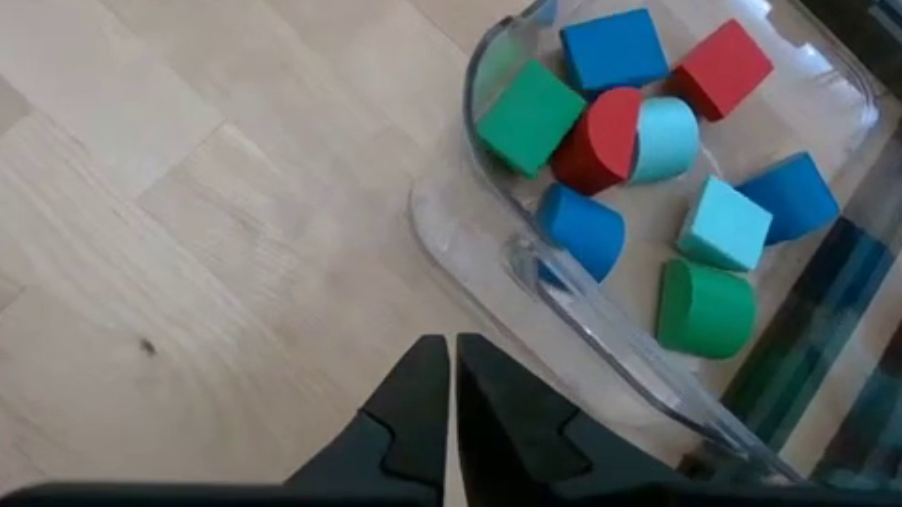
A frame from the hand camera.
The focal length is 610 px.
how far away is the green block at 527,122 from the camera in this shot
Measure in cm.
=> 24.2
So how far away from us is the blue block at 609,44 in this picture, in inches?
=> 10.2
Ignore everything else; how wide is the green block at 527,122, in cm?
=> 3.0
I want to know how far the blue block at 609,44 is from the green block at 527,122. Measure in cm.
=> 5.7
